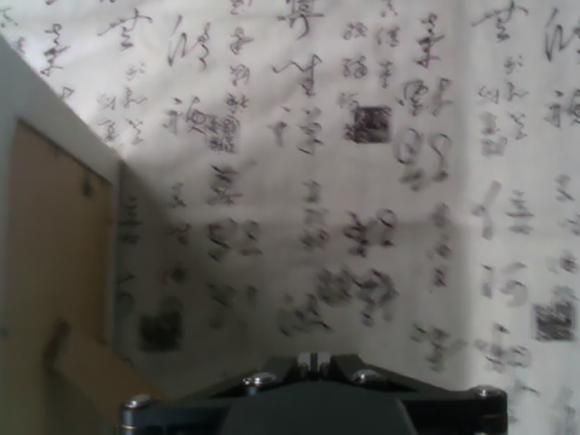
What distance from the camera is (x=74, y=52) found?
0.46 m

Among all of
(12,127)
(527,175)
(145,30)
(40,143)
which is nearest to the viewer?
(12,127)

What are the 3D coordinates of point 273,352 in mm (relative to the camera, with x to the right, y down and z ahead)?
(-13, 105, 429)

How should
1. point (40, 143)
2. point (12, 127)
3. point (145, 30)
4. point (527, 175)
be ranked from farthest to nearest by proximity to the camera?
point (145, 30) > point (527, 175) > point (40, 143) > point (12, 127)

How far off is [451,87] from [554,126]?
0.286ft

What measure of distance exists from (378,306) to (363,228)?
6.2cm

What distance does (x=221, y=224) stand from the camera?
440 mm

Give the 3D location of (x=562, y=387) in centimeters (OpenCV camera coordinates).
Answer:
(20.9, 13.0, 41.1)

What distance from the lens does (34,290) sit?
0.841ft

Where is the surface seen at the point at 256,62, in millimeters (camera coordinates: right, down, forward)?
(-27, -127, 447)

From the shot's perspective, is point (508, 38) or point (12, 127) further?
point (508, 38)

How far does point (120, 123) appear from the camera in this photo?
452 millimetres

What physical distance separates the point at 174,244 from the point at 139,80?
0.451 ft

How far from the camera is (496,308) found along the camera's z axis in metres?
0.42

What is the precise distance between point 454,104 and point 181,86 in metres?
0.22

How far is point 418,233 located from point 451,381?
116mm

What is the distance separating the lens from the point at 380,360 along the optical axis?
42.1 cm

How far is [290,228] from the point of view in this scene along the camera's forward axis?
43.5 cm

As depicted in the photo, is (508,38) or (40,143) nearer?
(40,143)

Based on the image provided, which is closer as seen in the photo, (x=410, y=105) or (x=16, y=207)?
(x=16, y=207)

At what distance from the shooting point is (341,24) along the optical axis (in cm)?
44.5

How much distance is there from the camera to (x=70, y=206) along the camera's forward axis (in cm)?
31.3

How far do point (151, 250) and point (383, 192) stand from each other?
0.625ft
